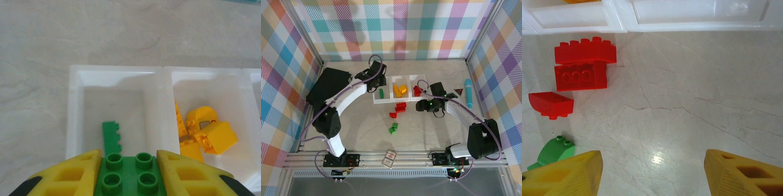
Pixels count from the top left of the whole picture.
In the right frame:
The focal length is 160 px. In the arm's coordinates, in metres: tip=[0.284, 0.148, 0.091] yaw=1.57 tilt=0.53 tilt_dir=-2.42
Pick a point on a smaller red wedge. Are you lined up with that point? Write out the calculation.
Smaller red wedge: at (550, 104)
Spot straight below the gripper: (680, 126)
Gap right in the image ~ -0.153 m
Gap up in the image ~ 0.022 m
Image right, in the arm's axes = (cos(yaw), sin(yaw)) = (cos(1.57), sin(1.57)) = (0.001, 1.000)
Image up, in the arm's axes = (-sin(yaw), cos(yaw)) = (-1.000, 0.001)
Move = gap right * image right + gap up * image up = -0.153 * (0.001, 1.000) + 0.022 * (-1.000, 0.001) = (-0.022, -0.153) m
Goal = tip + move = (0.284, 0.148) + (-0.022, -0.153) = (0.262, -0.005) m
Distance to move = sqrt((-0.022)**2 + (-0.153)**2) = 0.155 m
Lined up (within 0.02 m)? 0.155 >= 0.02, so no
